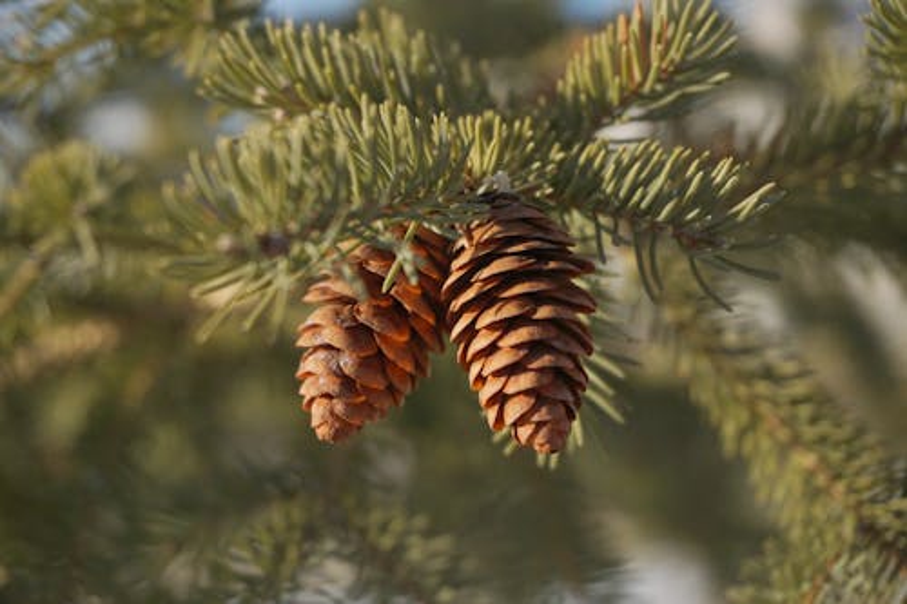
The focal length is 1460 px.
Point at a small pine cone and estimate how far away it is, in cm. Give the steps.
Pixel: (521, 321)
Opposite edges: (501, 196), (541, 452)
Size in pixels = sqrt((541 - 501)**2 + (452 - 196)**2) = 259 px
True size ~ 4.7 cm
Depth = focal length * true size / size in pixels = 1460 * 4.7 / 259 = 26.5 cm
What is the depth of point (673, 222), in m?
0.267
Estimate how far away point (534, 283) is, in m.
0.266
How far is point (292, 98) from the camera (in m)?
0.297
